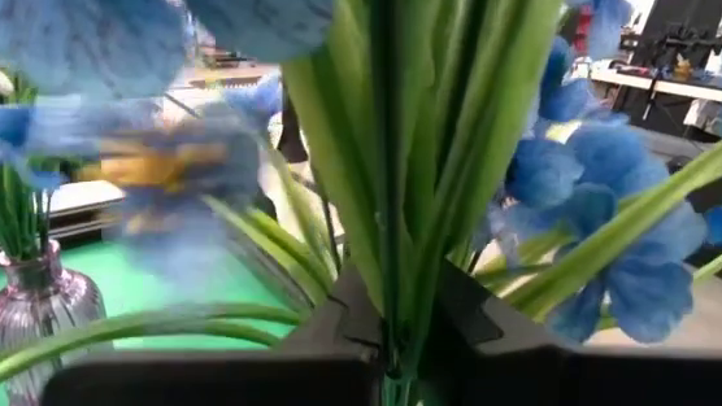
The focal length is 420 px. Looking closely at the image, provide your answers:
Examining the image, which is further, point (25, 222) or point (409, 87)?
point (25, 222)

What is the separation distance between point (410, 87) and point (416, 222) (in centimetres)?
2.4

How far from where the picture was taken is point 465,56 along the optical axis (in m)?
0.070

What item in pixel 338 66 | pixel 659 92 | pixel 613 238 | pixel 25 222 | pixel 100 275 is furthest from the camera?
pixel 659 92

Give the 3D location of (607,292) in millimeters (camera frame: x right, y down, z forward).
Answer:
(68, 25, 118)

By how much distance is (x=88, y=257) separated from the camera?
444 millimetres

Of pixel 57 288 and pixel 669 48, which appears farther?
pixel 669 48

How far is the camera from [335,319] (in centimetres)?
6.6

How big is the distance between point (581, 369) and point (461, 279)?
44 millimetres

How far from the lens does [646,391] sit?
34 millimetres

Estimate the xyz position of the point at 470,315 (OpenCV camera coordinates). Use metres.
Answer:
(0.017, 0.018, 0.067)

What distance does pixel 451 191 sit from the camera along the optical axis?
76 mm

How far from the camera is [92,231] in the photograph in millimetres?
471

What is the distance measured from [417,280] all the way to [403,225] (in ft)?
0.037

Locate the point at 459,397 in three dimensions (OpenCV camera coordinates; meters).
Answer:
(0.015, 0.030, 0.065)

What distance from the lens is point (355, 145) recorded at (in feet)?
0.232

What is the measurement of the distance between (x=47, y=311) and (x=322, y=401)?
0.279m

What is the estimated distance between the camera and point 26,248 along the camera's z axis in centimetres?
22.7

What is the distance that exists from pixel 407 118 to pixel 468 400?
0.144 ft

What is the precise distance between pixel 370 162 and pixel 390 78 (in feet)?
0.047

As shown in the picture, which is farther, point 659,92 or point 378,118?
point 659,92

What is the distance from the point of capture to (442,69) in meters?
0.072

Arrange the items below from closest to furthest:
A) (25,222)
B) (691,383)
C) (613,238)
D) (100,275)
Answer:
(691,383)
(613,238)
(25,222)
(100,275)
